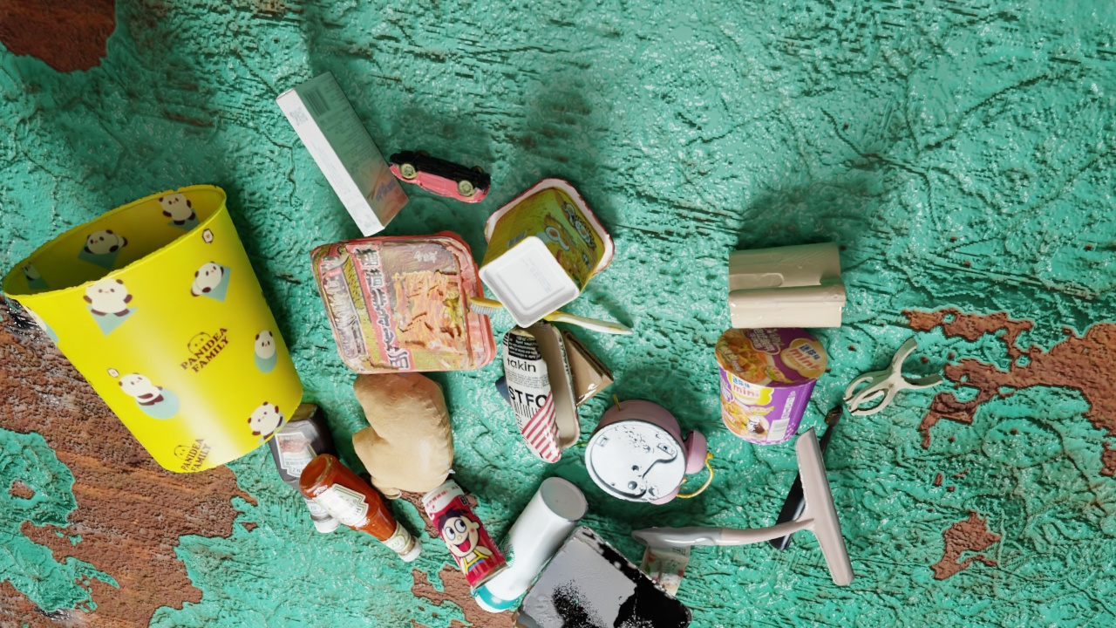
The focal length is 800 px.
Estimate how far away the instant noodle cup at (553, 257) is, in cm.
80.7
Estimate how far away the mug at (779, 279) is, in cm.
77.7
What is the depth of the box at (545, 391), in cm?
90.2
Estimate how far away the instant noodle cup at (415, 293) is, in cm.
88.6
